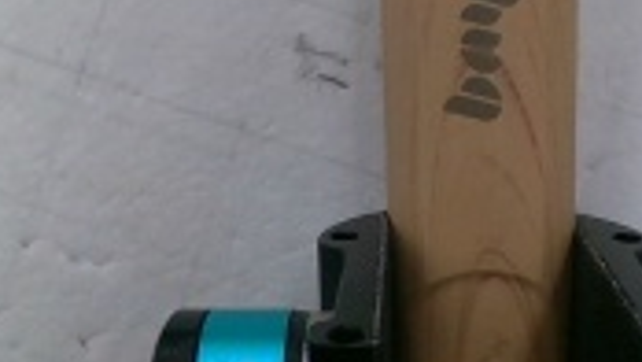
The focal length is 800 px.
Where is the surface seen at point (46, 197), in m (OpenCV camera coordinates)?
(-0.038, 0.003, 0.116)

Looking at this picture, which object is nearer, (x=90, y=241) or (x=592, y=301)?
(x=592, y=301)

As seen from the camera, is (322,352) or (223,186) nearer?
(322,352)

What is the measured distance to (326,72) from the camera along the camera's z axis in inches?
4.40

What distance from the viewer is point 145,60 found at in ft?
0.378

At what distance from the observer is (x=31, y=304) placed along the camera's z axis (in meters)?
0.115

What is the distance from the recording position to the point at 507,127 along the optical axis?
0.260 feet

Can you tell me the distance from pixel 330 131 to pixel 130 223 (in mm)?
30

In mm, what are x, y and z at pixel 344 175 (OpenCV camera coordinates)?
(4, -1, 110)

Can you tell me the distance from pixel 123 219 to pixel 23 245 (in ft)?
0.048

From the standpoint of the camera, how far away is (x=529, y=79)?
79 millimetres

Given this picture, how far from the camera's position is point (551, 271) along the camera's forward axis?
0.081 meters

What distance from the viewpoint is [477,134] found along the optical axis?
7.9cm

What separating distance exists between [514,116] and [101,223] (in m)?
0.062

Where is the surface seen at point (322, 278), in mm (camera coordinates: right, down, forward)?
(0, 11, 88)

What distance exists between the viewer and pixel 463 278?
0.264ft

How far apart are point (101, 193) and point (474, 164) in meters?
0.058

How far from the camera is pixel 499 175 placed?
79 millimetres

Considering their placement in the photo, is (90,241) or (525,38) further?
(90,241)

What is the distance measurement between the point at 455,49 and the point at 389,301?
27 millimetres
